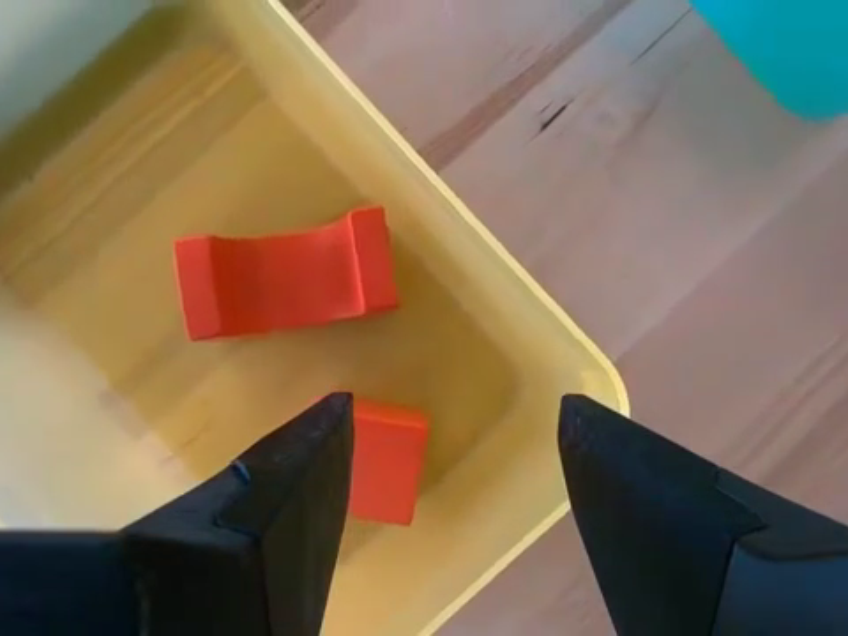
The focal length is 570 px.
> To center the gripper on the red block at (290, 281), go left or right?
left
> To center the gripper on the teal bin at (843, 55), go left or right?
right
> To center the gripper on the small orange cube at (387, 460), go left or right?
left
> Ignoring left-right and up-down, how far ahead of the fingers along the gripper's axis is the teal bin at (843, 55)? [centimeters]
8
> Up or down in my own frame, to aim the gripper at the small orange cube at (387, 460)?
down
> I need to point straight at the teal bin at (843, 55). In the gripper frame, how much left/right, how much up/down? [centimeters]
11 right; 7 up
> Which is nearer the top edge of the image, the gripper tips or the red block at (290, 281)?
the red block at (290, 281)
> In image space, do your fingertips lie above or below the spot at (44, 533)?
above
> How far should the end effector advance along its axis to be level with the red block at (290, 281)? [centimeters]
7
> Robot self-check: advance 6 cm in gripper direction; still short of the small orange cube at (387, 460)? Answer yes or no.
no
